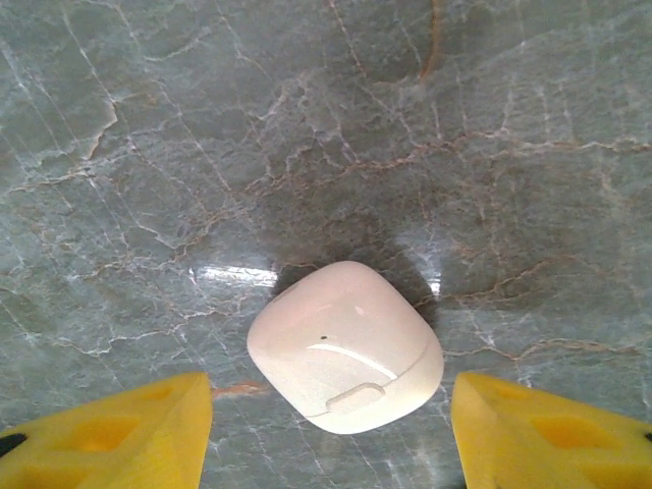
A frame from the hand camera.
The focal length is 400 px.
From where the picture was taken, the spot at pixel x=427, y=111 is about 88 mm away.
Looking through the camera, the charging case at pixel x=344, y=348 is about 93 mm away.
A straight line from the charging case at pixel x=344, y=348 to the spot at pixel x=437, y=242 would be 35 mm long.
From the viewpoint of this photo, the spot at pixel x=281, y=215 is 106 mm away.
